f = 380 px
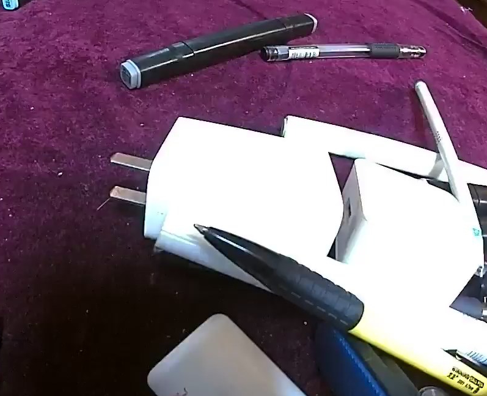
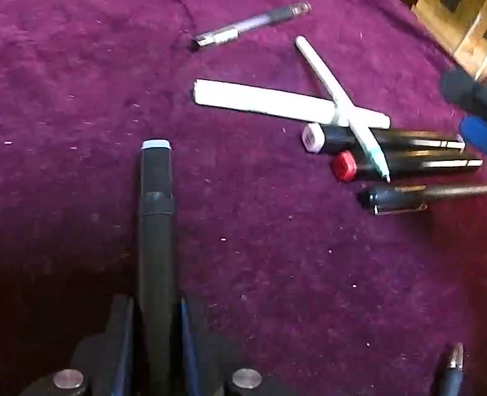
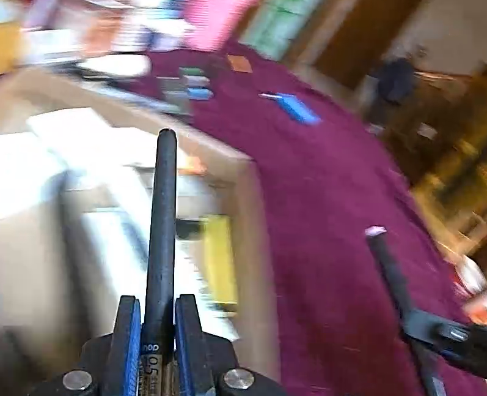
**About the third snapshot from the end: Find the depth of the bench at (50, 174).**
13.6 centimetres

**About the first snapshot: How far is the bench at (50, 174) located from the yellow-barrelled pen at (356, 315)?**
12.2 centimetres

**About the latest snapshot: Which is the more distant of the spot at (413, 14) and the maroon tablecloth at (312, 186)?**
The spot at (413, 14)

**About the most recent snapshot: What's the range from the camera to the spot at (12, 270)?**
17.0 centimetres

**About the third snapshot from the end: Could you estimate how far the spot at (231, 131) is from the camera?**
12.5 centimetres

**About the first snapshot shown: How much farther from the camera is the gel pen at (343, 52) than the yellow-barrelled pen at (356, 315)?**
13.8 centimetres

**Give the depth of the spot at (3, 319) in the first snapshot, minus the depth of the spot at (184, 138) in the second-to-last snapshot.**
-8.2 centimetres

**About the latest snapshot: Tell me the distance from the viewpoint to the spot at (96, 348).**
8.8 centimetres

